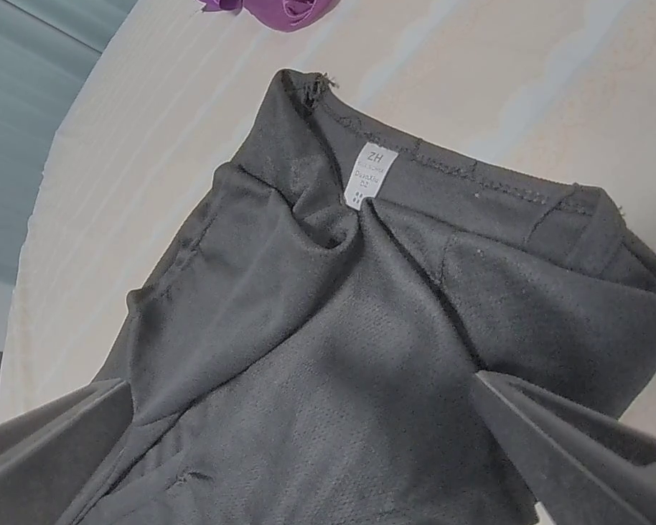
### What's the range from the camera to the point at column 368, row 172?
The depth is 170 mm.

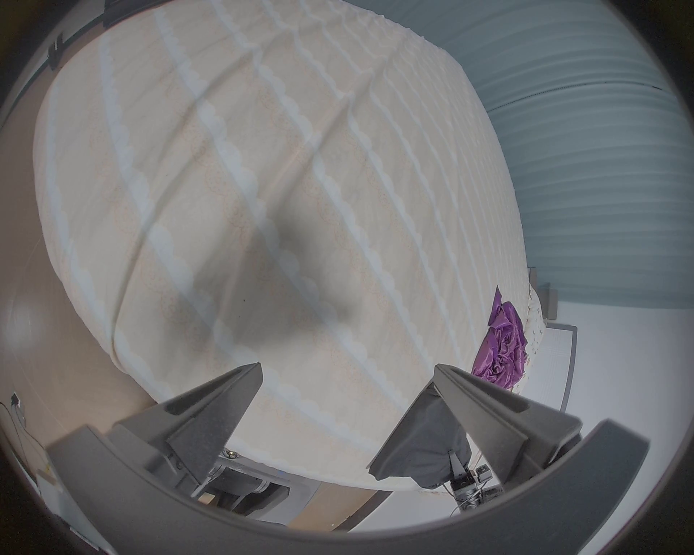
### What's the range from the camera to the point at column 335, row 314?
The depth is 174 mm.

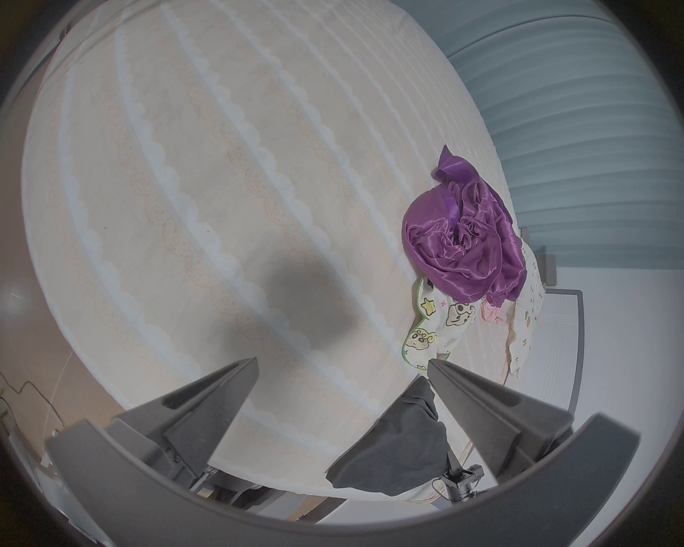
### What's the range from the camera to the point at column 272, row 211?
The depth is 144 mm.

